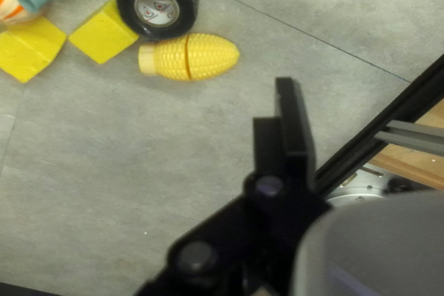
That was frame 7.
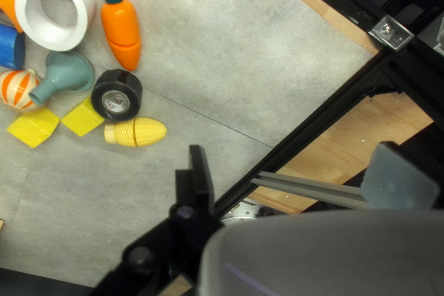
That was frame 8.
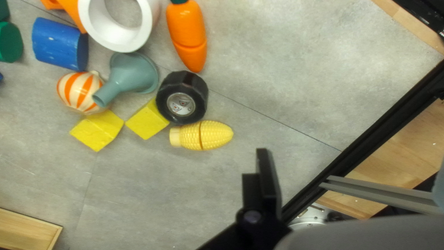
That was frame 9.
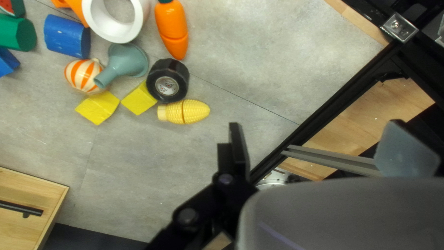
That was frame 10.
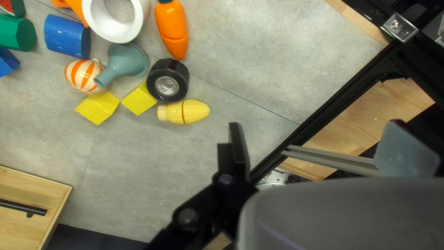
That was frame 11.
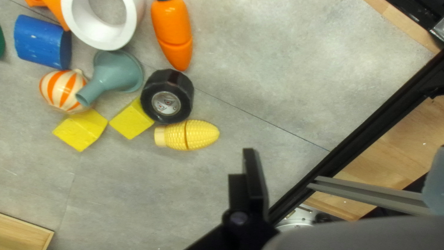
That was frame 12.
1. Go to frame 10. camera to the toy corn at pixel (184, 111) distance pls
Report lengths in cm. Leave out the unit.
36.2
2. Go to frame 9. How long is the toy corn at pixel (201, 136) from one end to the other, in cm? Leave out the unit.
8.0
